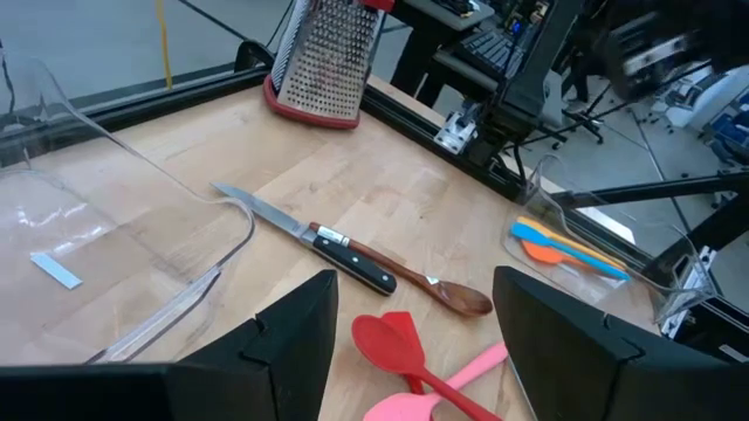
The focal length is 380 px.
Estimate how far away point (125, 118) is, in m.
0.42
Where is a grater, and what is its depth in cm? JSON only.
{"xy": [316, 81], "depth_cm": 54.0}
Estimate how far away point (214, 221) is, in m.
0.38
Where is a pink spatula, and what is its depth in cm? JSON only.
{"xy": [406, 405], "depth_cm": 30.3}
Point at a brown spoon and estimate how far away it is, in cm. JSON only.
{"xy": [461, 298], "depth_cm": 42.4}
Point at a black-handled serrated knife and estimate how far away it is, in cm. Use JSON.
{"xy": [346, 259], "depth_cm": 39.2}
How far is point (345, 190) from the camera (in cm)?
49.8
